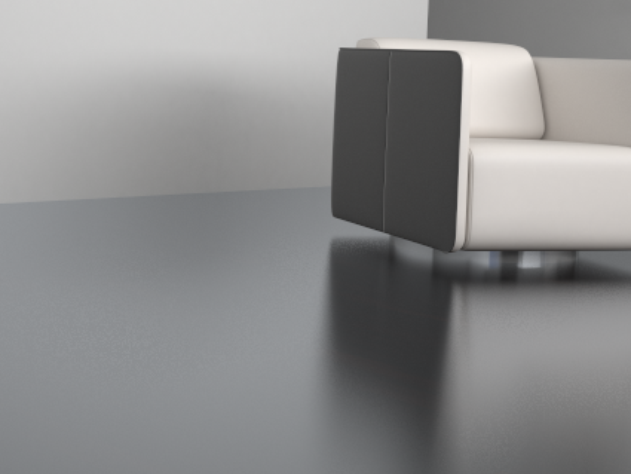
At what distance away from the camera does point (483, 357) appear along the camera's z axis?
2.90 m

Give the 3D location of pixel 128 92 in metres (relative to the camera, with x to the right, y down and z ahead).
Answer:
(-0.78, -0.59, 5.41)

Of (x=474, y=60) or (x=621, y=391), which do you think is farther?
(x=474, y=60)

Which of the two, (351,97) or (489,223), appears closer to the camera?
(489,223)

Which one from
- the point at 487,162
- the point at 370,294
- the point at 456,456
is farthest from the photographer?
the point at 487,162

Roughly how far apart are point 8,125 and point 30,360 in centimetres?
255

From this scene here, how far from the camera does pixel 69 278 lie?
350cm

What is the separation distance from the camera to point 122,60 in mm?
5362

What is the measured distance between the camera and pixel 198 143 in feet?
18.9

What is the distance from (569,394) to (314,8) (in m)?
3.87

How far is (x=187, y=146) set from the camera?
225 inches

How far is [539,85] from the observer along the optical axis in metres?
4.82

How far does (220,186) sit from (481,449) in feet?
12.4

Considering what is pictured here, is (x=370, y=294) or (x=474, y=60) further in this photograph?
(x=474, y=60)

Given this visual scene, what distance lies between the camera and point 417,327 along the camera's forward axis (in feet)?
10.4

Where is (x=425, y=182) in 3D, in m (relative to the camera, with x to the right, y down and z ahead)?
(0.34, -0.17, 4.16)

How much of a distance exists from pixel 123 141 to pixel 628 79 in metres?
2.11

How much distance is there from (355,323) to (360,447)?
3.27 feet

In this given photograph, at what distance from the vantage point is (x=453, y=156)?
401cm

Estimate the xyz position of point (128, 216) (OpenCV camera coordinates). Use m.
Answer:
(-0.69, -0.07, 4.86)

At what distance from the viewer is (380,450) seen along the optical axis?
2.17 metres

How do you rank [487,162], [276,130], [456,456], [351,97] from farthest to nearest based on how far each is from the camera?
[276,130] → [351,97] → [487,162] → [456,456]

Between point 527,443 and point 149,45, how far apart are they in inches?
139
